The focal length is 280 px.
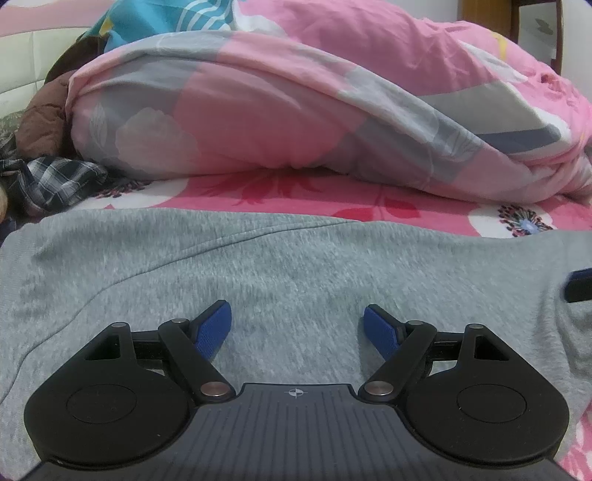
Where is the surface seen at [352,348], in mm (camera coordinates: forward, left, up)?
(138, -29, -56)

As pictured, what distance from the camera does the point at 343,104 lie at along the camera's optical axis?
262mm

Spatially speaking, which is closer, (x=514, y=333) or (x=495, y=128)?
(x=514, y=333)

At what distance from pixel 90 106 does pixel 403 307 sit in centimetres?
43.8

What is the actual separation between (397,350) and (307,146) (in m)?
0.273

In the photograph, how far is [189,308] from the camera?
0.147 meters

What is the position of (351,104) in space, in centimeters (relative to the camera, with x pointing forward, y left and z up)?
(26.1, -5.6, 14.4)

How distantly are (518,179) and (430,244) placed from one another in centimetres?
25.1

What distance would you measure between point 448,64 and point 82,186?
48.0 centimetres

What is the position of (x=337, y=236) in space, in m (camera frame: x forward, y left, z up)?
(0.218, -0.032, 0.005)

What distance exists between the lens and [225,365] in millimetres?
122

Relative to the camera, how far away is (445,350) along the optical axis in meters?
0.088

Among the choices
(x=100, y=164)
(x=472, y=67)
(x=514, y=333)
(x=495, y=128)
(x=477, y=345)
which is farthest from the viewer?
(x=100, y=164)

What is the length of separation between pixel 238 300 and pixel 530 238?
0.371 meters

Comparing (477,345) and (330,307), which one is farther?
(330,307)

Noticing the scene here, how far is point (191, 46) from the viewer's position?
0.233m

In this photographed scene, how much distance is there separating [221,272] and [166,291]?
1.49 inches

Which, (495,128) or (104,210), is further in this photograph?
(495,128)

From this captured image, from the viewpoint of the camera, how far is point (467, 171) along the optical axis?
30.3 centimetres

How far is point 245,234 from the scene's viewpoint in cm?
20.7

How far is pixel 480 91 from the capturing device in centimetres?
24.4

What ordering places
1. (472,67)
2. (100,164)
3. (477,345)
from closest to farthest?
(477,345) < (472,67) < (100,164)

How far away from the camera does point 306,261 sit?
194 mm
